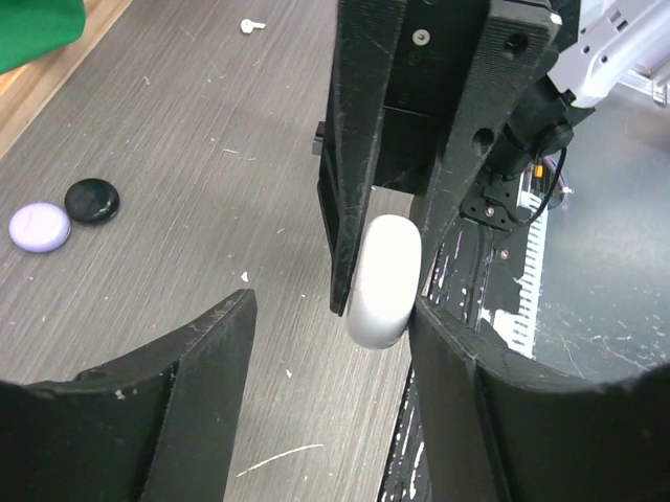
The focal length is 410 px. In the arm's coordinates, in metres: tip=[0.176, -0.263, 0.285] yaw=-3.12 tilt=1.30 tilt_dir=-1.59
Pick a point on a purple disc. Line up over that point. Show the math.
Purple disc: at (40, 227)
Where the gripper would land: (284, 382)
Error right in the image: about -0.238 m
Error up in the image: about 0.128 m
Image right, in the arm's axes = (cos(yaw), sin(yaw)) = (cos(-3.12), sin(-3.12)) = (-1.000, -0.022)
Image up, in the arm's axes = (-sin(yaw), cos(yaw)) = (0.022, -1.000)
Move = error right * image right + error up * image up = -0.238 * (-1.000, -0.022) + 0.128 * (0.022, -1.000) = (0.241, -0.123) m
New position = tip + move = (0.176, -0.263) + (0.241, -0.123) = (0.417, -0.386) m
Distance to move = sqrt(0.241^2 + (-0.123)^2) = 0.271 m
Lined up to begin with (within 0.02 m)? 0.271 >= 0.02, so no
